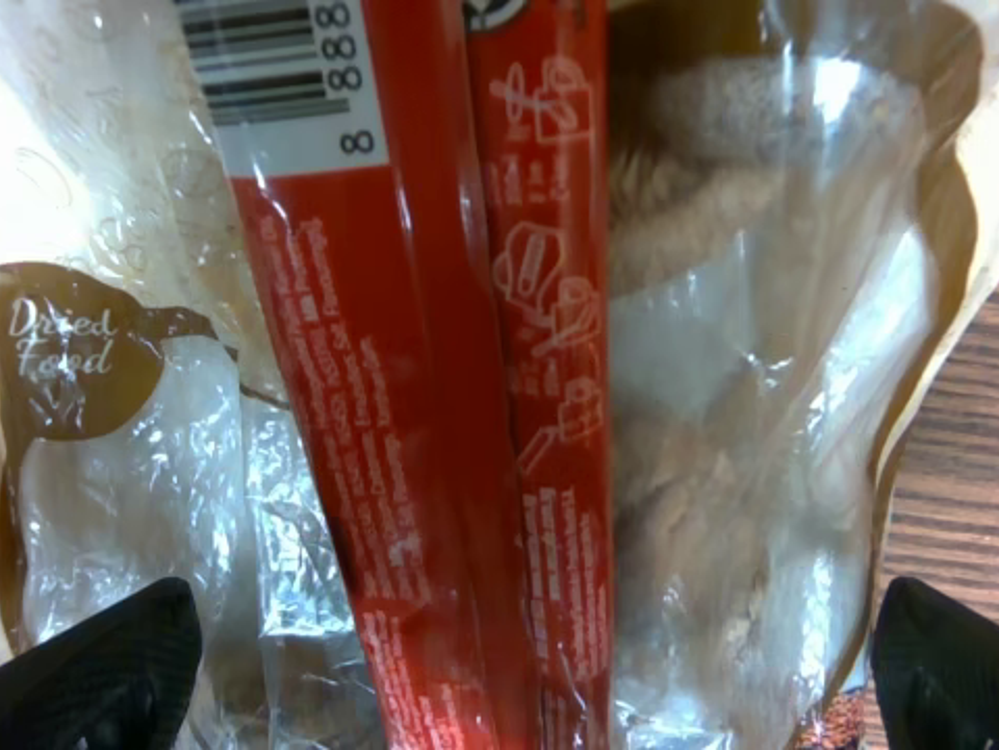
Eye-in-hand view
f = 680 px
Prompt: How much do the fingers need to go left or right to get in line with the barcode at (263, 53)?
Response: Left 1.6 cm.

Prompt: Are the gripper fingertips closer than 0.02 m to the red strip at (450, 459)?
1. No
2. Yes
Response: 1. No

